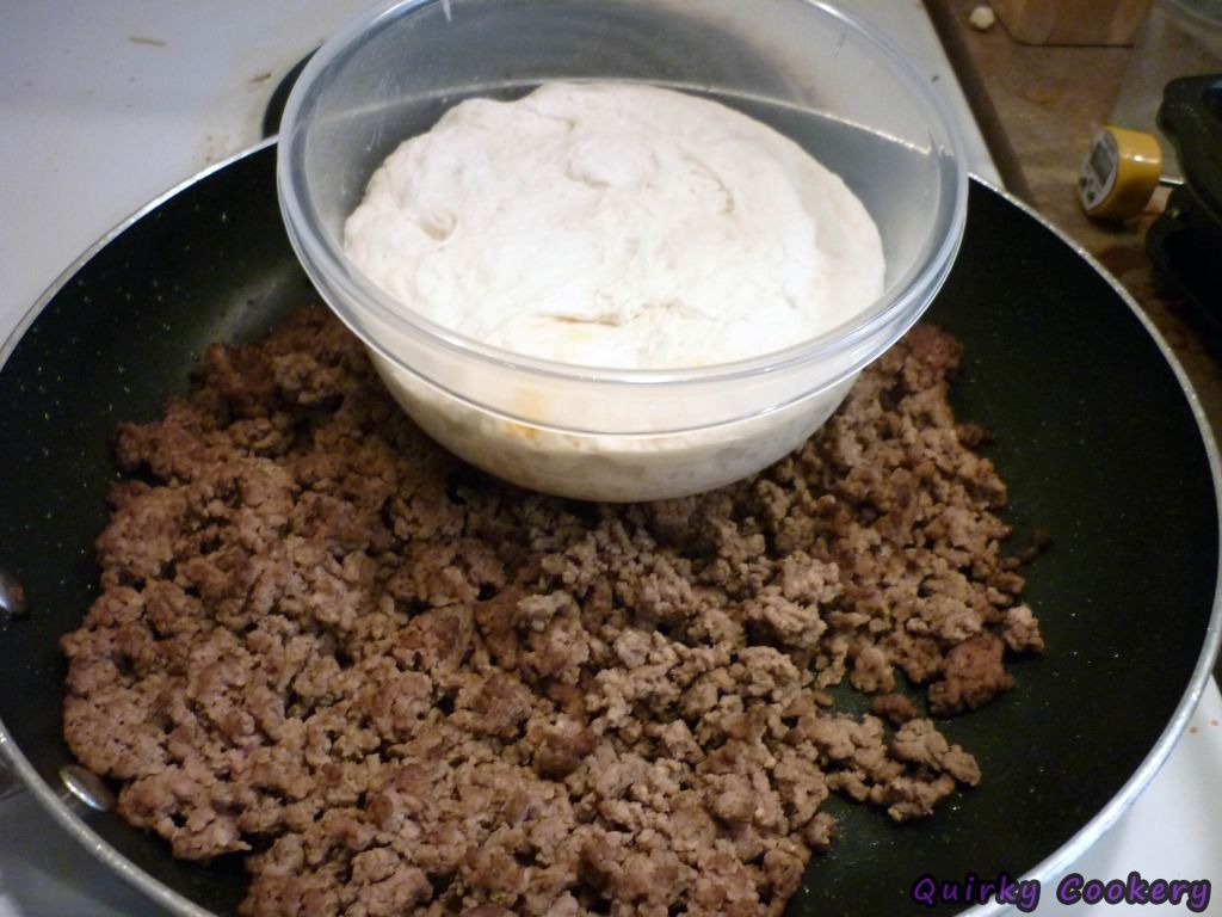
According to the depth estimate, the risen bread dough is 13.4 inches from the camera.
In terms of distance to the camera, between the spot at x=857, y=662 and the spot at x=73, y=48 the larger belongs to the spot at x=73, y=48.
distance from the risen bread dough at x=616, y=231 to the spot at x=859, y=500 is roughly 3.4 inches
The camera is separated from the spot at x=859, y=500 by 13.7 inches.
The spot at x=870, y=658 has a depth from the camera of 12.9 inches.
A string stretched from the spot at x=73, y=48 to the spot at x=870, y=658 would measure 12.1 inches.
